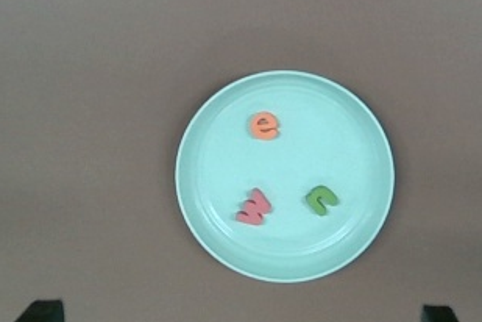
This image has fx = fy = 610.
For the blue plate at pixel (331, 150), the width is 19.7 centimeters.
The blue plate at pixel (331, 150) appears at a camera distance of 56.3 centimeters.
